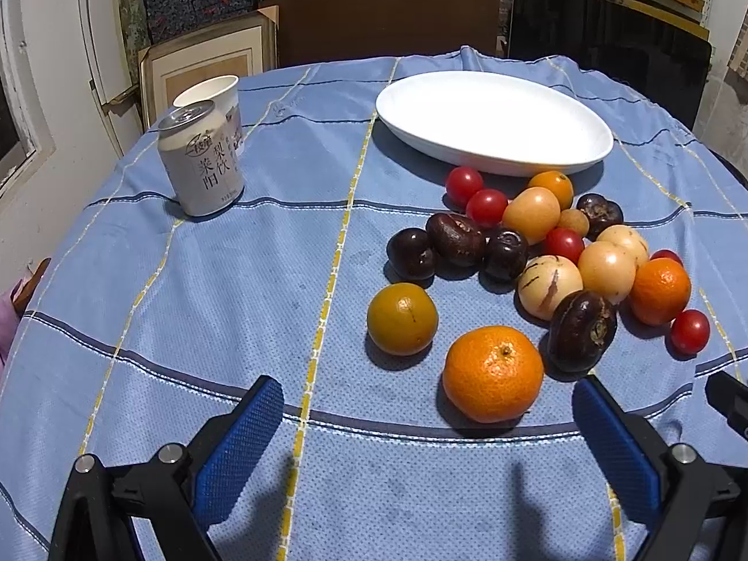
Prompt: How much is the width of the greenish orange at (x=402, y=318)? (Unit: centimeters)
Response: 3.6 cm

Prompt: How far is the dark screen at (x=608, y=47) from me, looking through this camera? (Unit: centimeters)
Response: 101.4 cm

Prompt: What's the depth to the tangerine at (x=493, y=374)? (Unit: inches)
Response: 5.7 in

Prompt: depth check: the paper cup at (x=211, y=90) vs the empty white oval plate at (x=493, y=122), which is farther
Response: the empty white oval plate

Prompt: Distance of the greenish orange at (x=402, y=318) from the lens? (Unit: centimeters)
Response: 16.9 cm

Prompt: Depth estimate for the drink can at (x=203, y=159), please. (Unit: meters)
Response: 0.225 m

